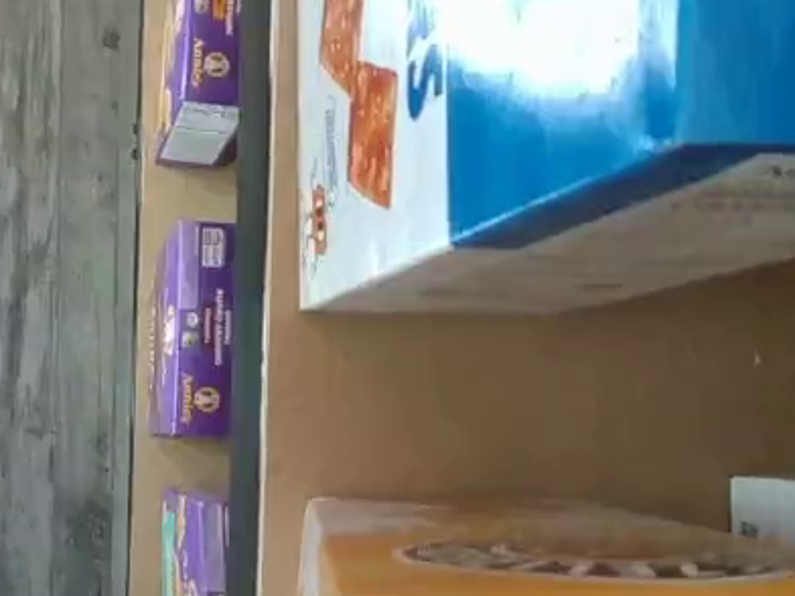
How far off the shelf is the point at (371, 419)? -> Its height is 0.0 centimeters.
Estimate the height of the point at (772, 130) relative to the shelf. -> Its height is 21.3 centimeters.
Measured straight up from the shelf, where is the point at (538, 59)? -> It's 17.2 centimeters up.
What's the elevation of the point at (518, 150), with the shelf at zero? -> Its height is 16.5 centimeters.
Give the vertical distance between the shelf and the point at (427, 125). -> It's 12.2 centimeters up.
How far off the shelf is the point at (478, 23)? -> Its height is 14.8 centimeters.
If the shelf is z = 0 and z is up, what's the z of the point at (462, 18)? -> Its height is 14.1 centimeters.
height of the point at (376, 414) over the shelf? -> It's 0.0 centimeters up.
